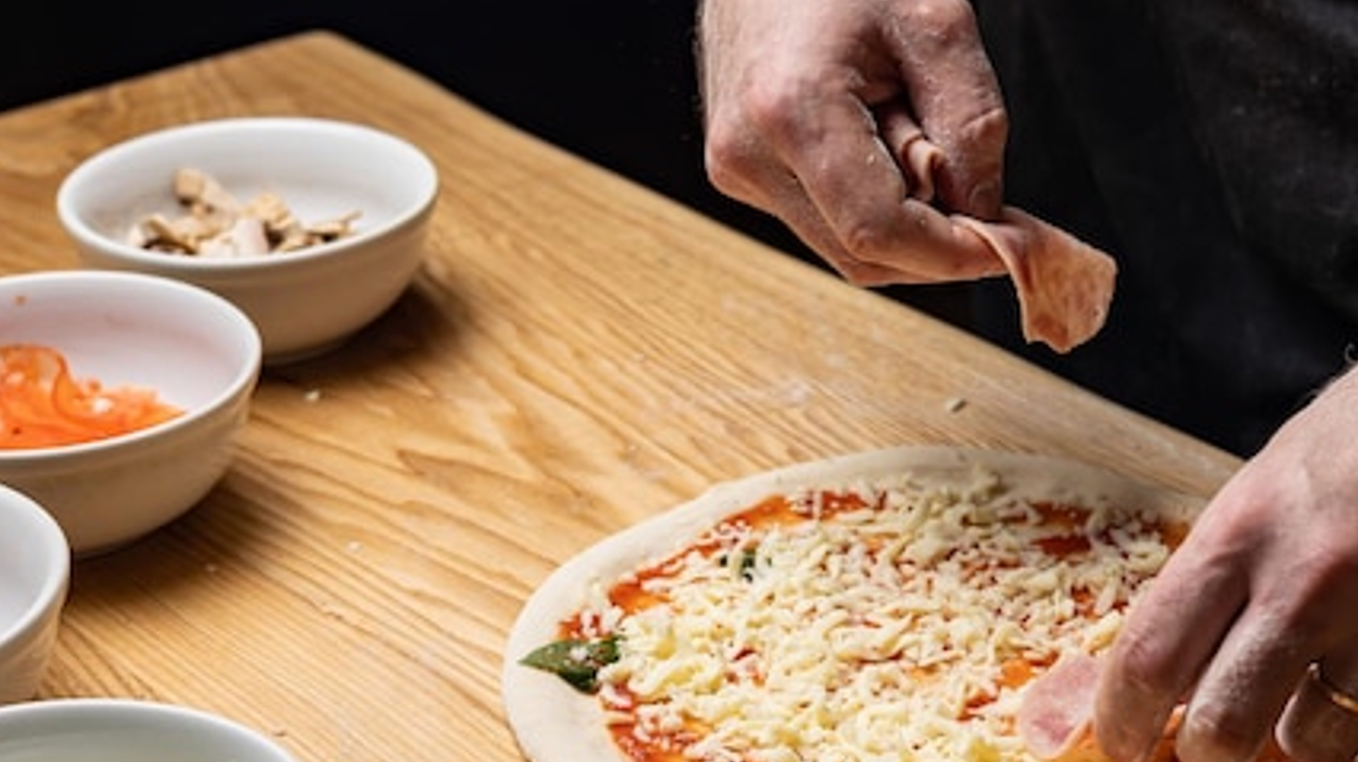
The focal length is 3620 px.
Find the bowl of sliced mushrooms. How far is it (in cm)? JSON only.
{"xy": [262, 221], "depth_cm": 136.5}
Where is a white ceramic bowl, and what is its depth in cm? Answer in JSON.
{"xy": [97, 342], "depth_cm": 129.7}
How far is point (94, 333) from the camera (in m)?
1.30
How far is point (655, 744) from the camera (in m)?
1.12
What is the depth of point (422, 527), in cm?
123.5
